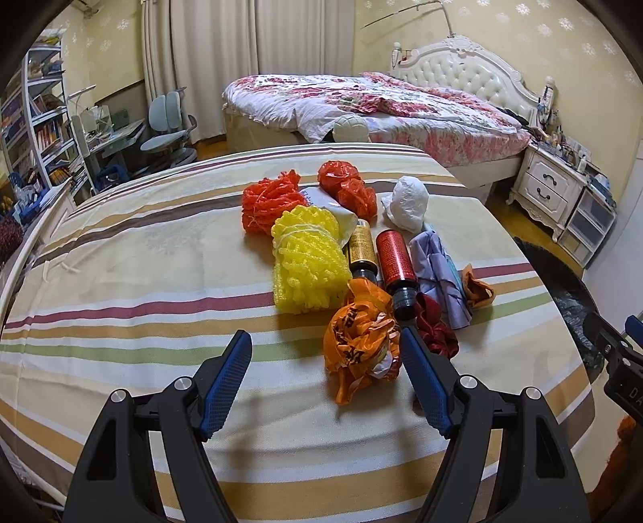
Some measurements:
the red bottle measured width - 2.2 cm
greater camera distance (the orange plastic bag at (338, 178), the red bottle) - the orange plastic bag
